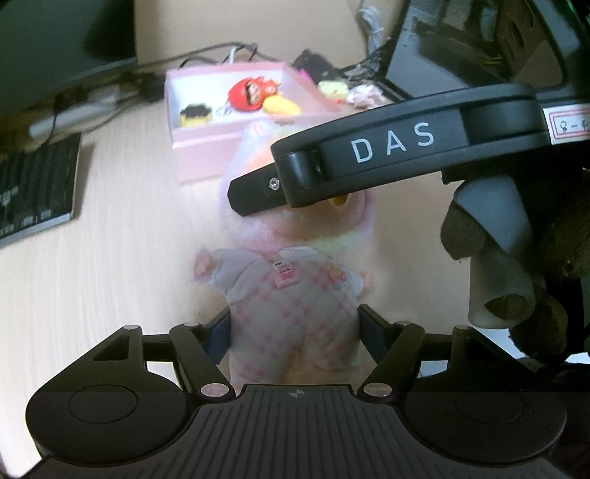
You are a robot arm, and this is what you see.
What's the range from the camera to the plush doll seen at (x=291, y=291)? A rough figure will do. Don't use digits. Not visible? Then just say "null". thirteen centimetres
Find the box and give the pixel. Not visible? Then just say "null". (x=207, y=155)
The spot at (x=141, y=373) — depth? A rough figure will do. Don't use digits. six centimetres
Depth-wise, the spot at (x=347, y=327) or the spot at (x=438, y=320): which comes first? the spot at (x=347, y=327)
